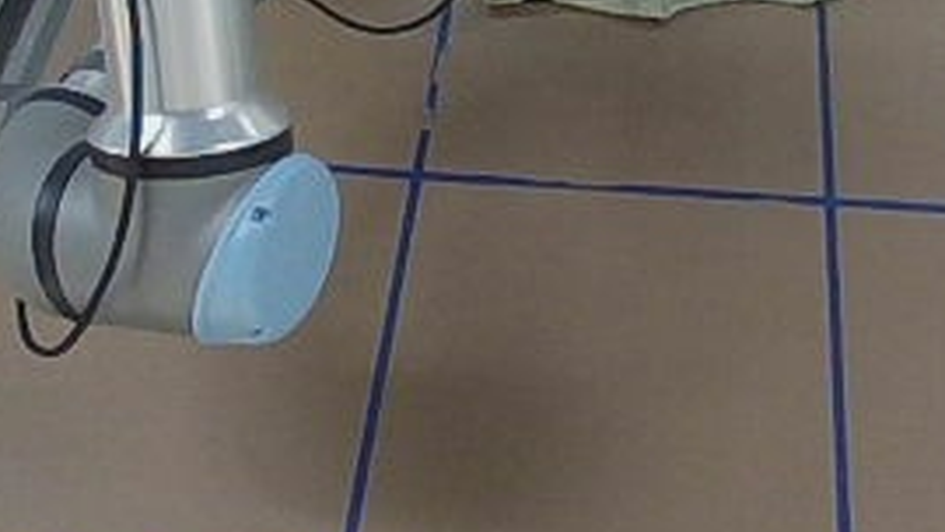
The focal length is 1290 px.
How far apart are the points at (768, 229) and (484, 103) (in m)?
0.313
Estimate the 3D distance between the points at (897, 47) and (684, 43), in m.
0.224
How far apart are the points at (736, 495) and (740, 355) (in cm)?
13.4
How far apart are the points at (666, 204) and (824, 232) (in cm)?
15.1
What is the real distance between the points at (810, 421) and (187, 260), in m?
0.577
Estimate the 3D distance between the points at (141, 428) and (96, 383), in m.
0.066
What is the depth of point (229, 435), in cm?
109.1
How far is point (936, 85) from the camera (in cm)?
132.2
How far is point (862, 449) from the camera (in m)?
1.088
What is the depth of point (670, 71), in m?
1.330
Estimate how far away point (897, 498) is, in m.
1.062
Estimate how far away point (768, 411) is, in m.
1.112
